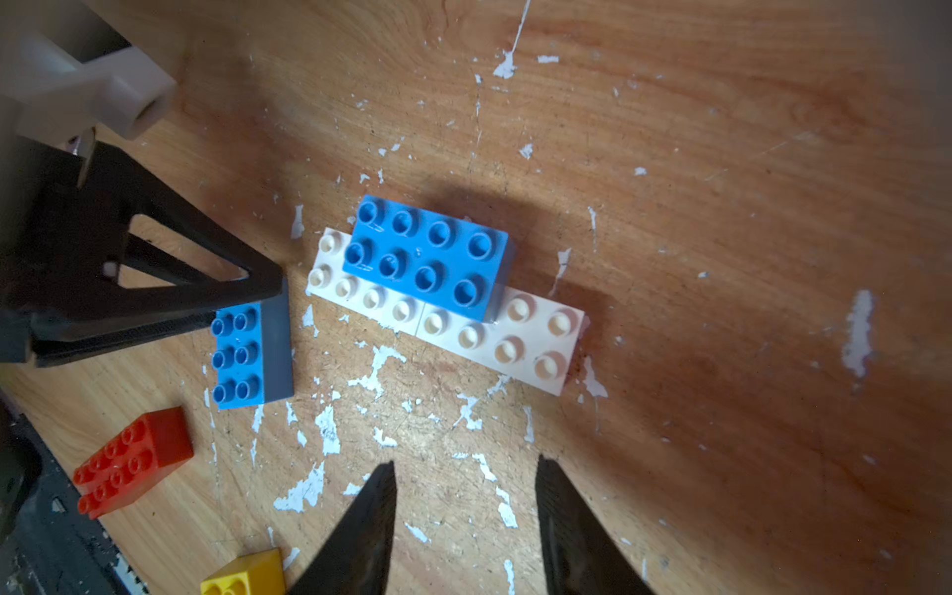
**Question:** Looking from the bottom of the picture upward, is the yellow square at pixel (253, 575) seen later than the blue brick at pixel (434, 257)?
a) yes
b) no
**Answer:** b

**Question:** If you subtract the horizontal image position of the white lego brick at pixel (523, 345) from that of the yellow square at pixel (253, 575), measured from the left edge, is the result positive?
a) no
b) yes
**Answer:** a

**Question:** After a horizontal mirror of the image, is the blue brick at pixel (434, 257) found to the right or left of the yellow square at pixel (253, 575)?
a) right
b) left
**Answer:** b

